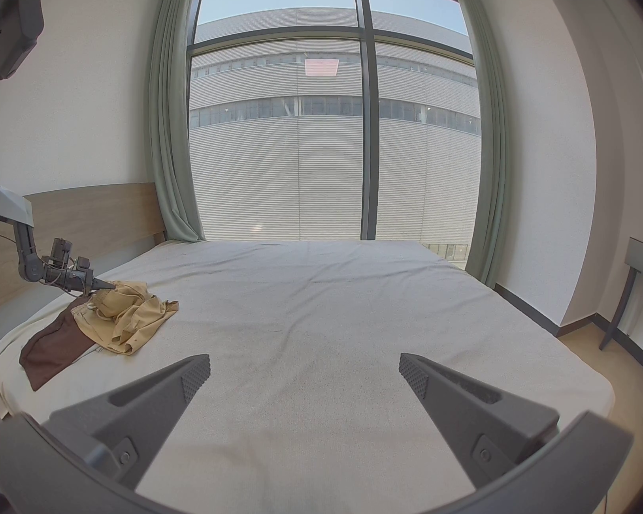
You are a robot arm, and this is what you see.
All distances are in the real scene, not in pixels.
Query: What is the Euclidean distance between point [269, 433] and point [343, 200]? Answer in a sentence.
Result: I'd say 1.48 meters.
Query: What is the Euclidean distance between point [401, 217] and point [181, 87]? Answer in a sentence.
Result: I'd say 1.92 meters.
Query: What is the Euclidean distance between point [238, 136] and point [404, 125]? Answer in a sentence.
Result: I'd say 1.22 meters.
